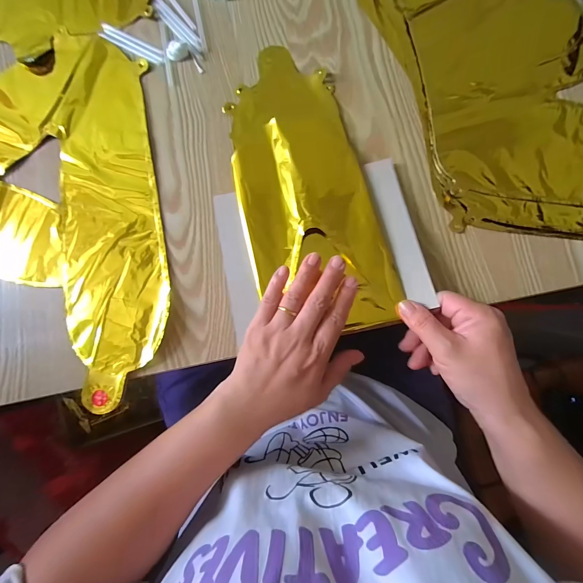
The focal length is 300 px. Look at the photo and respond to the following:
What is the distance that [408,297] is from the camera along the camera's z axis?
0.285 meters

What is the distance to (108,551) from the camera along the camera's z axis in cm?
22.9

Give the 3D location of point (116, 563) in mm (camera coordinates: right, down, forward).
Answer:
(-132, 204, 227)

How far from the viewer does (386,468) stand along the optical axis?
0.271 meters

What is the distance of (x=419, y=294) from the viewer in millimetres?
282

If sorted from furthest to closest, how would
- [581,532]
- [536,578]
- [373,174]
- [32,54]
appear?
[32,54] > [373,174] > [581,532] > [536,578]

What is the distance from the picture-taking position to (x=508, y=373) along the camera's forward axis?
229 millimetres

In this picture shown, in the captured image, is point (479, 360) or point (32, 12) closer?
point (479, 360)

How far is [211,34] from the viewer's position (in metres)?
0.356

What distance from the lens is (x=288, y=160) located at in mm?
316

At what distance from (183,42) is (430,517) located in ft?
1.637

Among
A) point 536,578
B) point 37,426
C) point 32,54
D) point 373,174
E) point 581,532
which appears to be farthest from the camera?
point 37,426

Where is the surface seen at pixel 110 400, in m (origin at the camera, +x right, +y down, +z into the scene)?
(-0.173, 0.105, 0.290)

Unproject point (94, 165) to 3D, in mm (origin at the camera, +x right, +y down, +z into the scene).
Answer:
(-217, -138, 332)

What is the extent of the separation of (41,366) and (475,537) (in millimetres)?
390

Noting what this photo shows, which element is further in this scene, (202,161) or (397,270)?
(202,161)

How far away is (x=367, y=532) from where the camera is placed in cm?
18.6

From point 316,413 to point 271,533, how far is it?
0.165 metres

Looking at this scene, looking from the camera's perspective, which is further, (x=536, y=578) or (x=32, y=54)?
(x=32, y=54)

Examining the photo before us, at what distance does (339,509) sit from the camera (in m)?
0.202

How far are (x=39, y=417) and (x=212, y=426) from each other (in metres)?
0.704

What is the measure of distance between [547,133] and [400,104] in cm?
15.8

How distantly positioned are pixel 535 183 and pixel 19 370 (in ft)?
1.850
